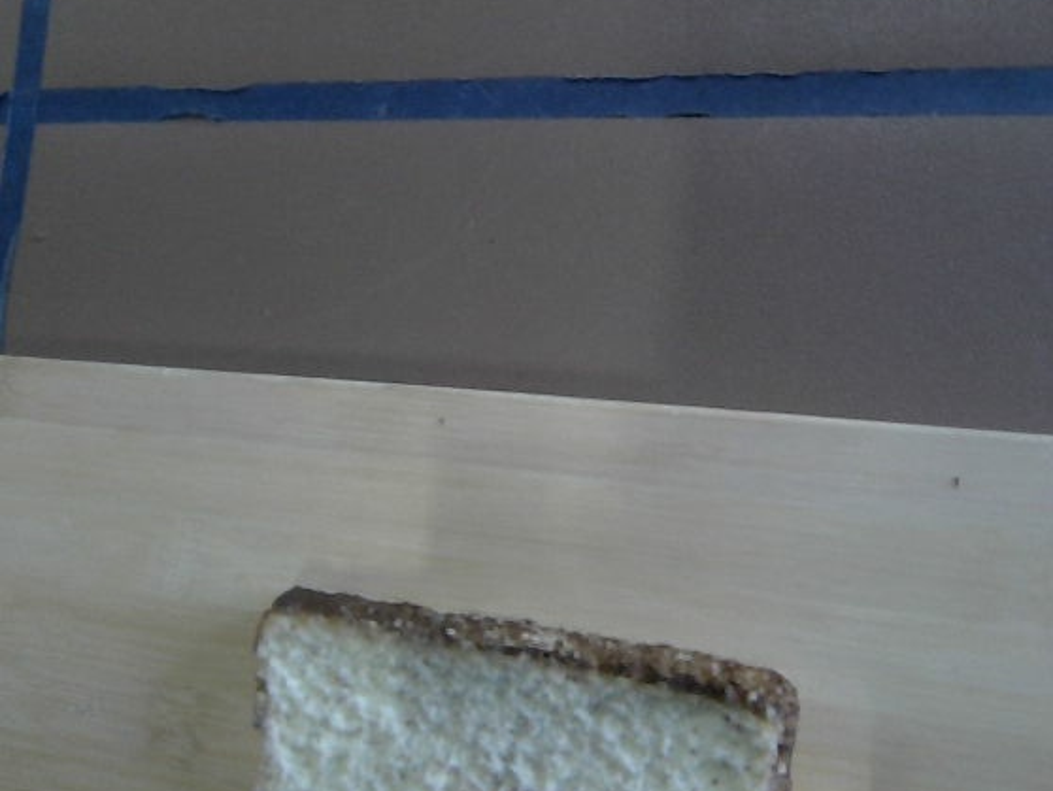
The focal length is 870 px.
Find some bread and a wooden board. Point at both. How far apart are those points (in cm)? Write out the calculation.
Bread: pixel (417, 723), depth ~ 17.3 cm
Wooden board: pixel (978, 603), depth ~ 16.3 cm
Gap across the image ~ 11.0 cm
Depth gap = 17.3 - 16.3 = 1.0 cm
Total distance = sqrt(gap across the image**2 + depth gap**2) = sqrt(11.0**2 + 1.0**2) = 11.0 cm
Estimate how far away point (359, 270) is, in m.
0.215
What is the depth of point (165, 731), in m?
0.204
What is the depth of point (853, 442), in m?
0.172
